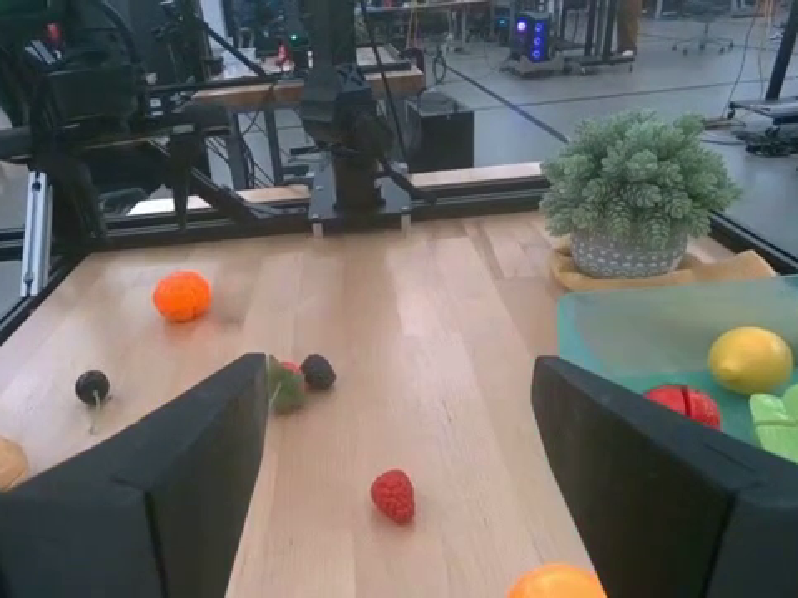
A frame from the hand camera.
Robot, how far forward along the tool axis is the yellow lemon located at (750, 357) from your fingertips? 20.4 cm
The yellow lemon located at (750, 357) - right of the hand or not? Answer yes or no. Yes
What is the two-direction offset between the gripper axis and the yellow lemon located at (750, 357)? 23.7 cm to the right, 10.0 cm down
